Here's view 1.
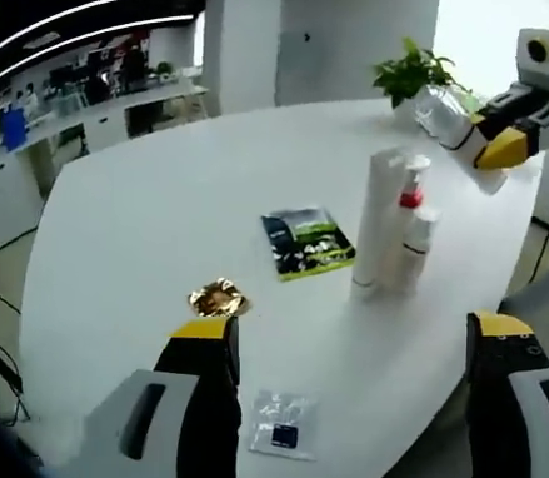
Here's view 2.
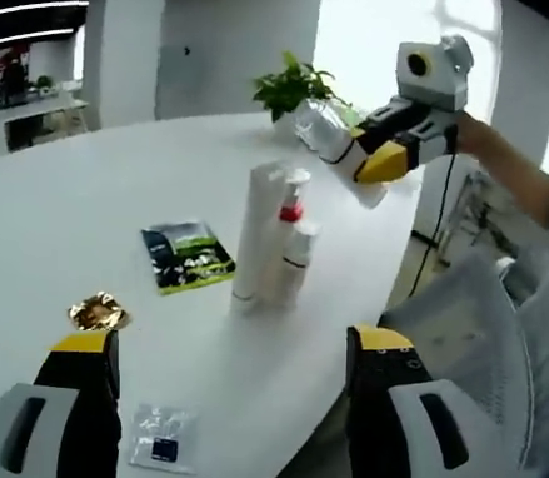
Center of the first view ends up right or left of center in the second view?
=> left
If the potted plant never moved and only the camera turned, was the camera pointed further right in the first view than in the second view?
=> no
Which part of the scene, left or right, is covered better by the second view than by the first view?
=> right
